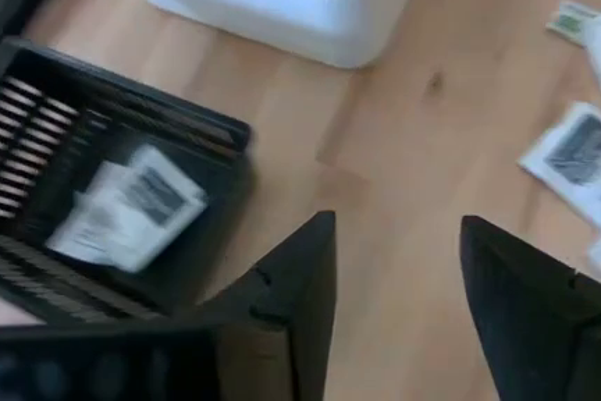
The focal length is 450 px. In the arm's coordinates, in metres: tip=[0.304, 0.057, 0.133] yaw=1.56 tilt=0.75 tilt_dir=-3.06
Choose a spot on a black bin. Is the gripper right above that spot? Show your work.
Black bin: at (47, 116)
Going straight down, the gripper lands at: (406, 291)
Error right in the image ≈ -0.206 m
Error up in the image ≈ 0.098 m
Image right, in the arm's axes = (cos(yaw), sin(yaw)) = (cos(1.56), sin(1.56)) = (0.011, 1.000)
Image up, in the arm's axes = (-sin(yaw), cos(yaw)) = (-1.000, 0.011)
Move = error right × image right + error up × image up = -0.206 × (0.011, 1.000) + 0.098 × (-1.000, 0.011) = (-0.100, -0.205) m
Goal = tip + move = (0.304, 0.057) + (-0.100, -0.205) = (0.204, -0.148) m
Distance to move = √((-0.100)² + (-0.205)²) = 0.228 m
Lined up (within 0.02 m)? 0.228 ≥ 0.02, so no
